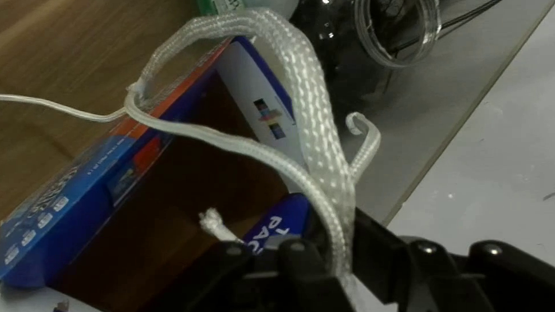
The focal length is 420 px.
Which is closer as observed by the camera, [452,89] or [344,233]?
[344,233]

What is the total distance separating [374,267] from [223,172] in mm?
432

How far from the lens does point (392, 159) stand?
0.471m

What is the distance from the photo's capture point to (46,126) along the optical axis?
1.488 feet

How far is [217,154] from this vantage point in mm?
548

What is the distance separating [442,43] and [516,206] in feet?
1.061

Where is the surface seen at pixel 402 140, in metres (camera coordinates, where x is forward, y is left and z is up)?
(0.490, -0.142, 0.017)

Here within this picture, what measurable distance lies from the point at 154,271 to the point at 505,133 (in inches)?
16.33

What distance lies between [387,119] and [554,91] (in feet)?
0.564

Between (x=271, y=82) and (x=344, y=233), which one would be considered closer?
(x=344, y=233)

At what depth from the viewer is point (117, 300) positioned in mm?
487

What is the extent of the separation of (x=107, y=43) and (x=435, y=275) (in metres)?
0.475

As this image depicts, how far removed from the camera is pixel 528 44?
1.651 feet

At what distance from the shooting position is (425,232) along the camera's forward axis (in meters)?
0.375

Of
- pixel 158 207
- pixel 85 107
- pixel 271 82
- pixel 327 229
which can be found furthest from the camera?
pixel 158 207

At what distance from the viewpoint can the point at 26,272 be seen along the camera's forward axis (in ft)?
0.827

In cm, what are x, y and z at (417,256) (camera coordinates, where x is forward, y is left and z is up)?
(12.4, -4.1, -2.9)

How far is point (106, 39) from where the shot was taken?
48.5 cm

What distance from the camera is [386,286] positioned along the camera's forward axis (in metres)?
0.116

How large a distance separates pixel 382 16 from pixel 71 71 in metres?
0.379

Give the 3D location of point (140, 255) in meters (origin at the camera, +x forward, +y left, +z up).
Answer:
(0.500, 0.168, -0.121)

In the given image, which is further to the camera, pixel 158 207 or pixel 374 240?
pixel 158 207

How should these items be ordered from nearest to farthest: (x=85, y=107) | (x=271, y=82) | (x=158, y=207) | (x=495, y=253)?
(x=495, y=253), (x=271, y=82), (x=85, y=107), (x=158, y=207)
